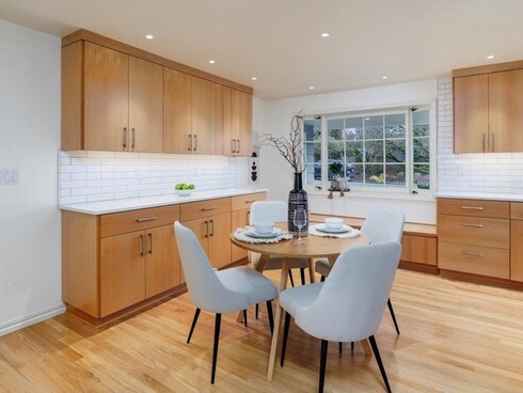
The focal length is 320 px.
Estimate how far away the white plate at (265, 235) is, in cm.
227.3
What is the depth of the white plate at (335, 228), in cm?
246.8
